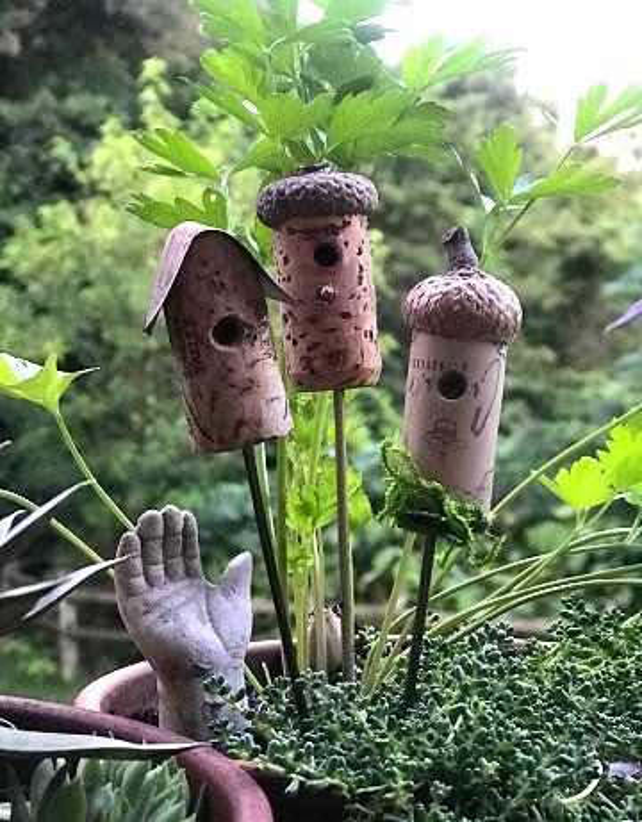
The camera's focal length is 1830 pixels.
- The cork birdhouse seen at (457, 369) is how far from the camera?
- roughly 0.41 m
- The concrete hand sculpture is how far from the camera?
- roughly 0.44 m
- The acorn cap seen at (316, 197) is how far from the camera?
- roughly 0.42 m
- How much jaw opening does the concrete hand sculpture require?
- roughly 0.03 m
